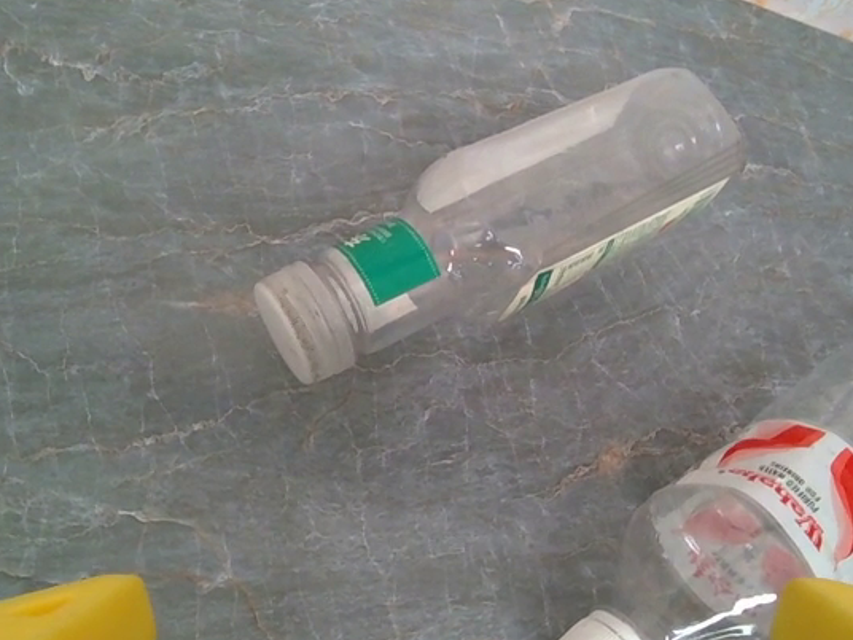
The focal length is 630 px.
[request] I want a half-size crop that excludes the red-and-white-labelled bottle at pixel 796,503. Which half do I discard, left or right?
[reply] right
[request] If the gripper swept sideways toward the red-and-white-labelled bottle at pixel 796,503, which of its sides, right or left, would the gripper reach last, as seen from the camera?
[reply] right
